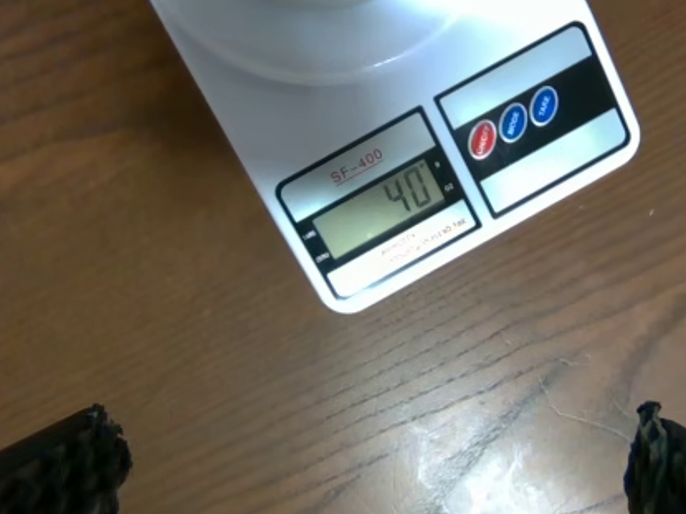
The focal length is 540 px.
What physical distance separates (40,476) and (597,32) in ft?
0.759

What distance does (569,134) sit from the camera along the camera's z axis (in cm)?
21.6

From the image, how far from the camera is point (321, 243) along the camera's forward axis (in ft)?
0.722

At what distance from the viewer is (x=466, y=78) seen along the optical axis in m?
0.211

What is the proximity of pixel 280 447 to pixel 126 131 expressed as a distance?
0.507 ft

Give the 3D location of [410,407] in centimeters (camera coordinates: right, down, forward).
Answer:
(3.1, 6.8, 24.1)

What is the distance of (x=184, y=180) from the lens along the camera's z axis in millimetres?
239

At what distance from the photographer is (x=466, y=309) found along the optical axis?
0.781 ft

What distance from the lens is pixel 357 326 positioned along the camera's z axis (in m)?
0.240

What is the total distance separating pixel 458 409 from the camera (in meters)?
0.241

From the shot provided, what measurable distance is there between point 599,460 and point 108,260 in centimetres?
24.0

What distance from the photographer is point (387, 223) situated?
0.220 meters

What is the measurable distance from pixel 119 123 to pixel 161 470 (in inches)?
6.09

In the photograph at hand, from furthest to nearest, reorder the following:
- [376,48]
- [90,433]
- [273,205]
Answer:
1. [273,205]
2. [376,48]
3. [90,433]

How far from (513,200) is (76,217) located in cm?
18.8

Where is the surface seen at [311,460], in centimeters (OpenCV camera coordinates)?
(-1.4, 9.2, 24.4)

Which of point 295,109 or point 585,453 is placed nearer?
point 295,109

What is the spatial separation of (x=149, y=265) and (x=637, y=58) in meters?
0.235

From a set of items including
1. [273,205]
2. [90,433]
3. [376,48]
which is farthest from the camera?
[273,205]

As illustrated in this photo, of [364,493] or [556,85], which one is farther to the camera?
[364,493]

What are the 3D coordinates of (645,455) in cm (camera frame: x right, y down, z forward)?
(5.4, 3.5, 9.1)

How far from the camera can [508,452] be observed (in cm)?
24.1

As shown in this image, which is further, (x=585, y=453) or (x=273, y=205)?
(x=585, y=453)
